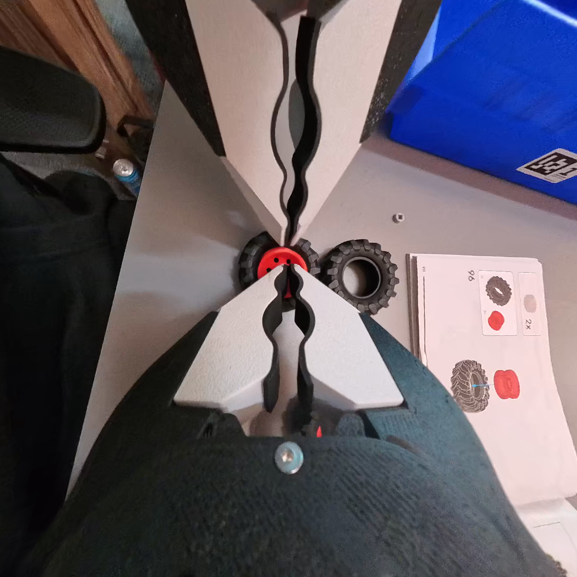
How big is the depth gap between the spot at (489, 222) and the spot at (190, 136), in millimetres? Answer in a sentence.
How much farther the spot at (489, 222) is than the spot at (190, 136) from the camera: 33 millimeters.
How big is the depth gap between the spot at (119, 301) and the spot at (326, 70), in millimetres? Answer in a sentence.
How much farther the spot at (119, 301) is than the spot at (326, 70) from the camera: 83 millimeters.
How big is the depth gap between the spot at (28, 122) and the spot at (410, 112), in millimetres? Answer in a sentence.
How much farther the spot at (28, 122) is than the spot at (410, 112) from the camera: 27 millimeters.
Find the depth of the spot at (550, 456). Use millimetres. Answer in a sentence.
The spot at (550, 456) lies at roughly 190 millimeters from the camera.
